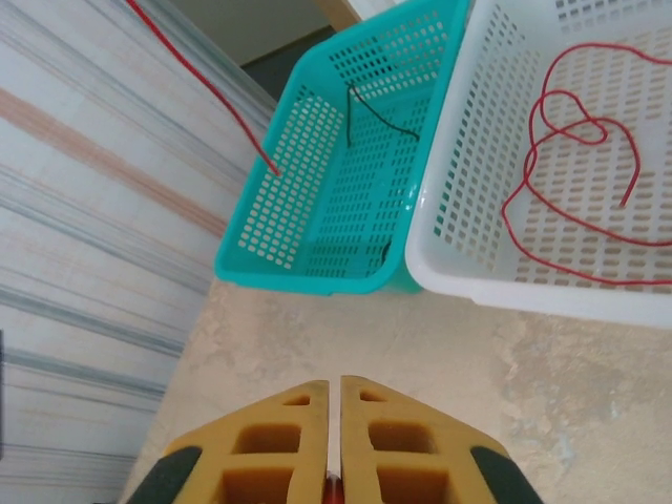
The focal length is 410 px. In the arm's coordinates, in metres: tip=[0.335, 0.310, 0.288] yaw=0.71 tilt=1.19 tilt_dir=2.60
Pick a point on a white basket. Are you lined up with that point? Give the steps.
White basket: pixel (483, 126)
Spot straight below the gripper: (597, 491)
Gap right in the picture ≈ 0.012 m (measured parallel to the ground, though from here the point appears left of the landing spot)
Gap up in the picture ≈ 0.277 m
Picture right, in the arm's axes = (cos(yaw), sin(yaw)) = (cos(0.71), sin(0.71)) = (0.758, 0.652)
Picture up, in the arm's axes = (-sin(yaw), cos(yaw)) = (-0.652, 0.758)
Move = gap right × picture right + gap up × picture up = 0.012 × (0.758, 0.652) + 0.277 × (-0.652, 0.758) = (-0.172, 0.218) m
Goal = tip + move = (0.335, 0.310) + (-0.172, 0.218) = (0.163, 0.528) m
Length of the move = √((-0.172)² + 0.218²) = 0.278 m
Lined up (within 0.02 m)? 0.278 ≥ 0.02, so no
